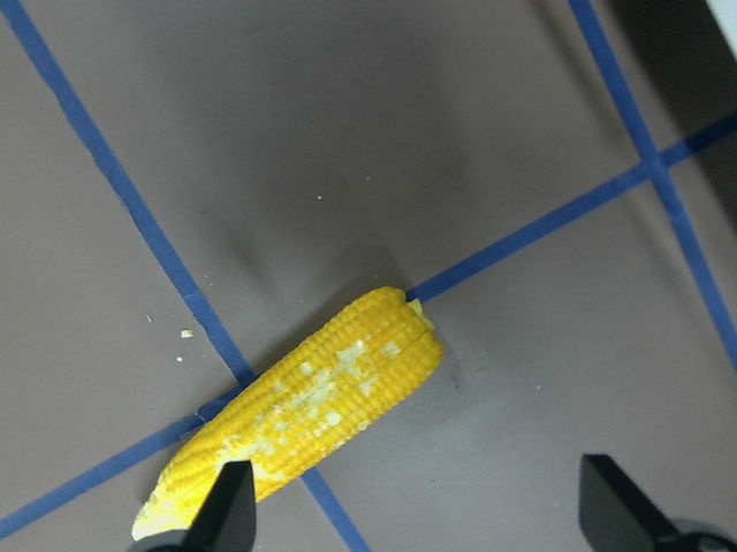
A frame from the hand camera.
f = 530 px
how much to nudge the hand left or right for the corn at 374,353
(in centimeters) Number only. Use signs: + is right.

-1.2

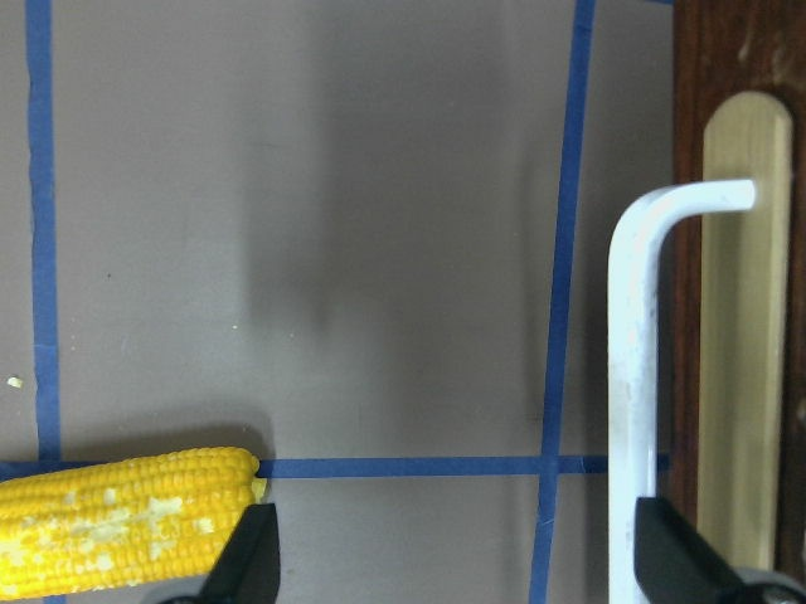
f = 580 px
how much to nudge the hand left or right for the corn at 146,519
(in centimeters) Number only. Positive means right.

-11.7

